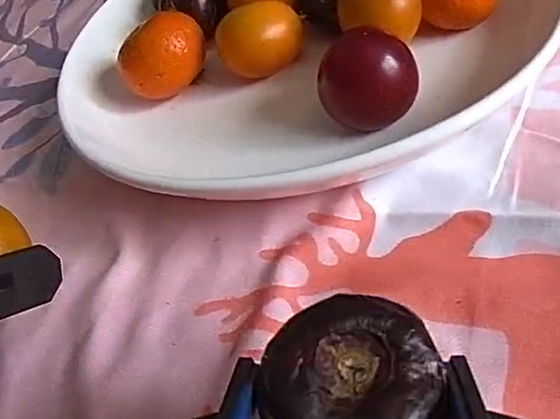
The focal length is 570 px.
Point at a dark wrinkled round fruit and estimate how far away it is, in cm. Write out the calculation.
Pixel: (351, 383)
Endpoints: (256, 392), (444, 392)
Apparent size = 444 - 256 = 188 px
Real size: about 3.7 cm
Depth = focal length * real size / apparent size = 570 * 3.7 / 188 = 11.2 cm
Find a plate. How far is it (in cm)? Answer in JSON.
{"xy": [228, 138], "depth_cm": 23.6}
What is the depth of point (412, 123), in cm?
21.9
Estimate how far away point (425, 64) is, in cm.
24.2
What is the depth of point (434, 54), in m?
0.24
